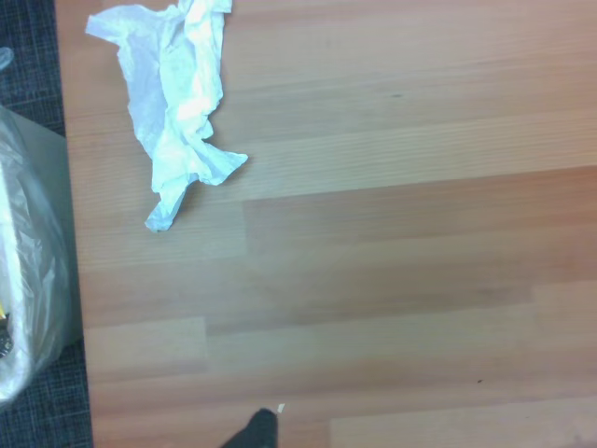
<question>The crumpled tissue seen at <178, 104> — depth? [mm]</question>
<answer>From the lens, the crumpled tissue seen at <178, 104> is about 434 mm away.</answer>
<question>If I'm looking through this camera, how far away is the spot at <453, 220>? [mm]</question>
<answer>The estimated depth of the spot at <453, 220> from the camera is 439 mm.</answer>
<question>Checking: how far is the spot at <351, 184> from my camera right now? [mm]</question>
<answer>The camera sees the spot at <351, 184> at a depth of 440 mm.</answer>
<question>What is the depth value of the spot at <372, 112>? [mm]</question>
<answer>The camera depth at the spot at <372, 112> is 442 mm.</answer>
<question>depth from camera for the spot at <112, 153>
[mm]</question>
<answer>In this image, the depth of the spot at <112, 153> is roughly 444 mm.</answer>
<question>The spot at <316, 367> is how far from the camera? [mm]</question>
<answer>The spot at <316, 367> lies at roughly 437 mm from the camera.</answer>
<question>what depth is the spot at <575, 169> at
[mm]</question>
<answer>Relative to the camera, the spot at <575, 169> sits at a depth of 441 mm.</answer>
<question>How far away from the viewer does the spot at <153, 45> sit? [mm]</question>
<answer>The photo places the spot at <153, 45> at a depth of 441 mm.</answer>
